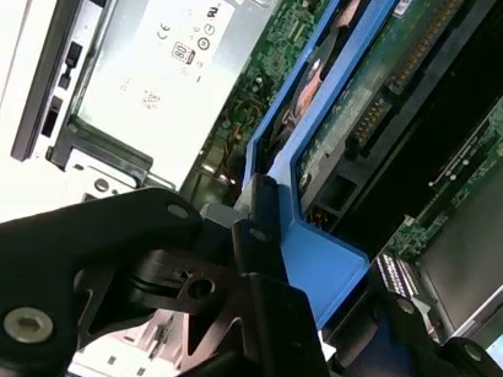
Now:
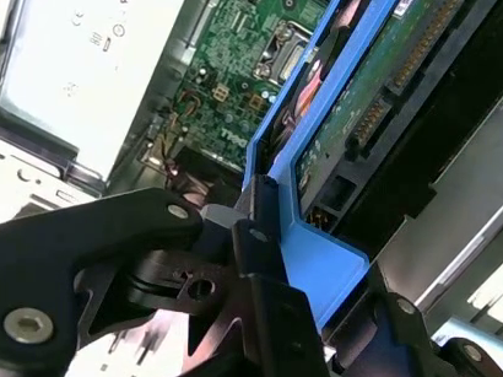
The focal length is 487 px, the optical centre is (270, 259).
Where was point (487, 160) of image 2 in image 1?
out of view
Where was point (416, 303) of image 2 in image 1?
[477, 311]
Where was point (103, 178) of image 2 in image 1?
[176, 188]
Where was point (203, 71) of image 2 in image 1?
[259, 80]
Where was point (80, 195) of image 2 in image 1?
hidden
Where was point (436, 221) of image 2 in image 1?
[489, 229]
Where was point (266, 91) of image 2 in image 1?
hidden
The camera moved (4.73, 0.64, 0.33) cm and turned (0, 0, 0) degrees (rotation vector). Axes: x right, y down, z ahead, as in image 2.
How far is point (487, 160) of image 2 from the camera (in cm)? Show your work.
Match in image 1: out of view, so can't triangulate
Depth ≈ 38.6 cm
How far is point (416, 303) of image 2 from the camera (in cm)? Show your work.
Match in image 1: (477, 311)
Lens distortion: small
Corrected for the turn = (477, 311) rotated by (0, 0, 0) degrees = (477, 311)
Disparity in x = 477 - 416 = 61 px
Pixels from centre = 477 - 270 = 207 px
Depth = (focal length × move right - pixels from centre × move ahead) / disparity = (487 × 4.73 - 207 × 0.33) / 61 = (2303.51 - 68.31) / 61 = 2235.2 / 61 = 36.6 cm
